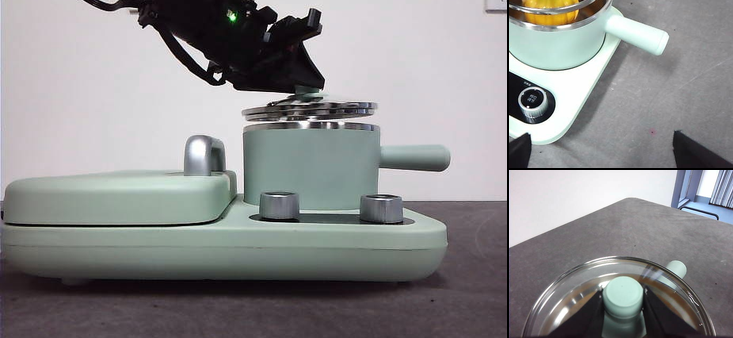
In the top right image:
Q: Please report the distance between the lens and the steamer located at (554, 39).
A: The steamer located at (554, 39) sits about 27 cm away.
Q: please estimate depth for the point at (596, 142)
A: Its depth is about 34 cm.
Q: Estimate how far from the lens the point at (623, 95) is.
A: Estimated at 39 cm.
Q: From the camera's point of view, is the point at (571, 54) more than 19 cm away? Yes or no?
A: yes
